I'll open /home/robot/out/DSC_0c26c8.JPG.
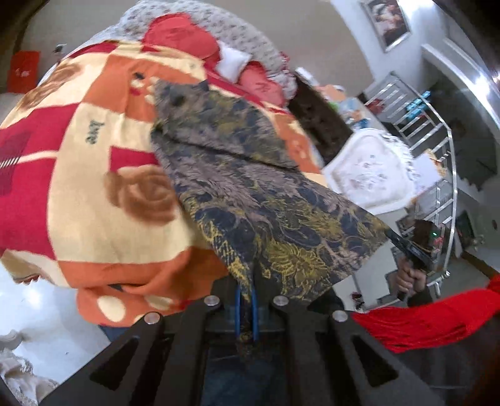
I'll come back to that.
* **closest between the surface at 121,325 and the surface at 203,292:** The surface at 121,325.
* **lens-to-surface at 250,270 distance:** 101 mm.
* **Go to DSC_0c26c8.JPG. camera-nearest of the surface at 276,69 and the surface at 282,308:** The surface at 282,308.
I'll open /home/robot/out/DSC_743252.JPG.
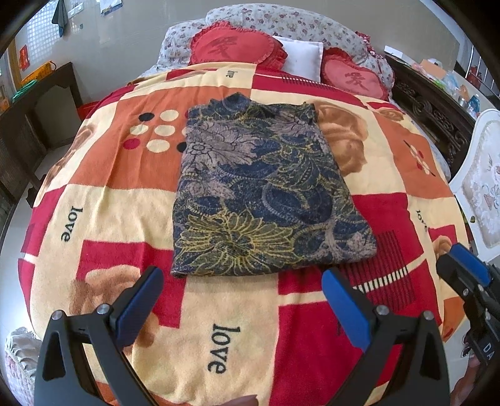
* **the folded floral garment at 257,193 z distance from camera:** 211 mm.
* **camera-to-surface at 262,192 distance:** 212 mm.
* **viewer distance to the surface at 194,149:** 237 mm.
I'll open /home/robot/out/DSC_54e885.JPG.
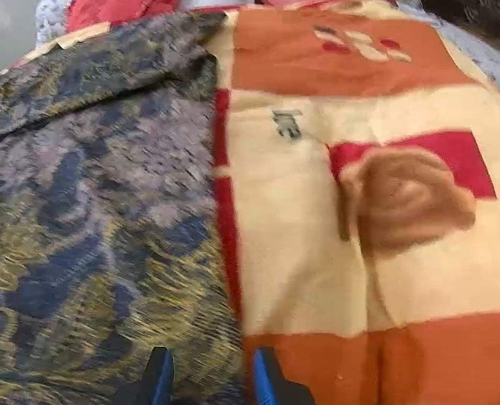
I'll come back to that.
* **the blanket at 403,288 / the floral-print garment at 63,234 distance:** 221 mm.
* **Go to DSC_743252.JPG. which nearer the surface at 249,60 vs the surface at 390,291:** The surface at 390,291.
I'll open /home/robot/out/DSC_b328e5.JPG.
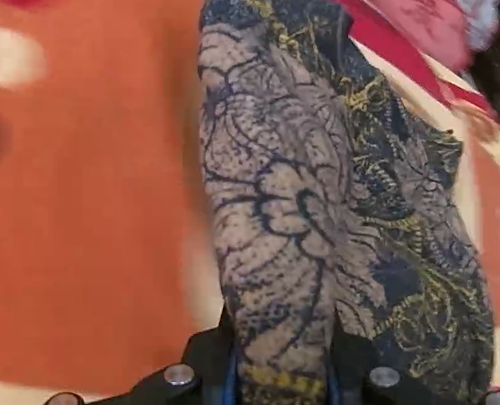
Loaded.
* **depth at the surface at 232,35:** 132 mm.
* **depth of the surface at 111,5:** 164 mm.
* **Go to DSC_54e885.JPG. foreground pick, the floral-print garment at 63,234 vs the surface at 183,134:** The floral-print garment at 63,234.
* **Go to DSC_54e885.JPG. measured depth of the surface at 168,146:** 243 mm.
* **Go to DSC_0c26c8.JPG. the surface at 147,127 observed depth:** 299 mm.
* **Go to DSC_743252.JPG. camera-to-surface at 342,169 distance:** 272 mm.
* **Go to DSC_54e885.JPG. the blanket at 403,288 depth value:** 196 mm.
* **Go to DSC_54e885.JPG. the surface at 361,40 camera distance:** 420 mm.
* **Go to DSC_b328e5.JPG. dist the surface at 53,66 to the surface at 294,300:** 139 mm.
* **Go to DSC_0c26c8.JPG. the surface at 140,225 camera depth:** 213 mm.
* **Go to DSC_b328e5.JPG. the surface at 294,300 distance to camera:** 92 mm.
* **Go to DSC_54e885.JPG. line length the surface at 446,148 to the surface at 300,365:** 227 mm.
